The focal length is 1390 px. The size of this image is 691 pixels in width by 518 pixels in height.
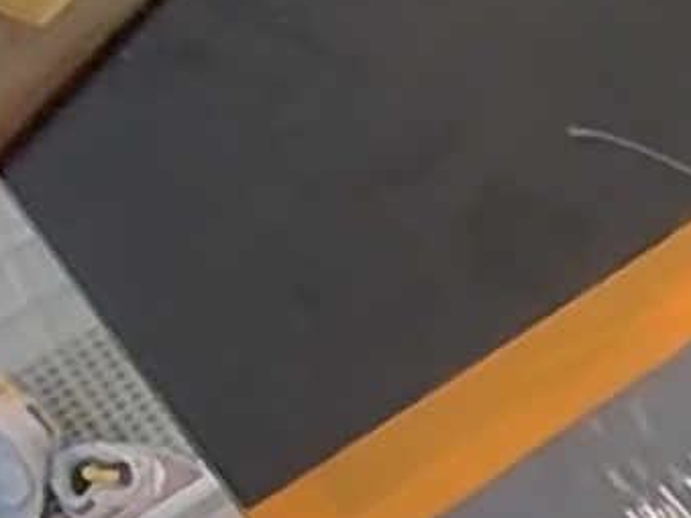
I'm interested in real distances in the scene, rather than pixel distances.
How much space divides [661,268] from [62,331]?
96.5 cm

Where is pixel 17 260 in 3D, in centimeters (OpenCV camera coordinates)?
(-30.9, 0.2, 132.6)

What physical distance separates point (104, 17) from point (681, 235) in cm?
27.4

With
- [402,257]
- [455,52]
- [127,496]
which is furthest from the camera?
[127,496]

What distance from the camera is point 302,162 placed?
56.1cm

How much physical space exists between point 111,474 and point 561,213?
32.18 inches

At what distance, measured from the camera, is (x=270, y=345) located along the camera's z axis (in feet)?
1.681

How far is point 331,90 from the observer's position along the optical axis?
0.584 metres

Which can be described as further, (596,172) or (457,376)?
(596,172)

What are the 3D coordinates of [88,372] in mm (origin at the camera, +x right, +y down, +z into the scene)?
(-263, 117, 1436)

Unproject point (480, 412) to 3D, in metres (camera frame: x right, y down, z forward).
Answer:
(0.048, 0.055, 0.495)

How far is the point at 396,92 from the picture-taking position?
58.0 cm

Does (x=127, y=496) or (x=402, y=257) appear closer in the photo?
(x=402, y=257)

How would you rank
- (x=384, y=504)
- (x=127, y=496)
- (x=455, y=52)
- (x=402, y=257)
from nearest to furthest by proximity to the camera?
(x=384, y=504) < (x=402, y=257) < (x=455, y=52) < (x=127, y=496)

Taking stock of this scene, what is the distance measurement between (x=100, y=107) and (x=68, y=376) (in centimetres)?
86.4

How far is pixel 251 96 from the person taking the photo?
58.4cm

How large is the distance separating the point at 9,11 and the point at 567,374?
0.305 meters

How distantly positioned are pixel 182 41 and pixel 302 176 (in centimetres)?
9.6

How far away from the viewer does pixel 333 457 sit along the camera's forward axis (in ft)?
1.600

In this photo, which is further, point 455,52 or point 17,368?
point 17,368

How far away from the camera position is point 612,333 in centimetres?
50.6

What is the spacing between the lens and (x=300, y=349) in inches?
20.14

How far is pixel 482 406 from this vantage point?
0.497 meters
